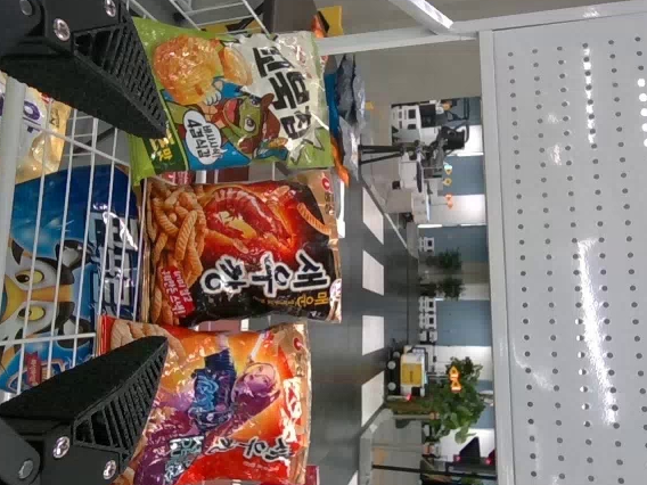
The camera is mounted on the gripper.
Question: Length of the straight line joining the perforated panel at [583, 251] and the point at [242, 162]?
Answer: 36.4 centimetres

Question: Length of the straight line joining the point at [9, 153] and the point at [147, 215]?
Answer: 15.3 centimetres

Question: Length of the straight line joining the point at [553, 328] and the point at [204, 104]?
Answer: 41.1 centimetres

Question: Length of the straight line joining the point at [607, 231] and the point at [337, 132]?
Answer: 129.6 centimetres

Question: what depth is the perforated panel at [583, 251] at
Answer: 44.3 centimetres

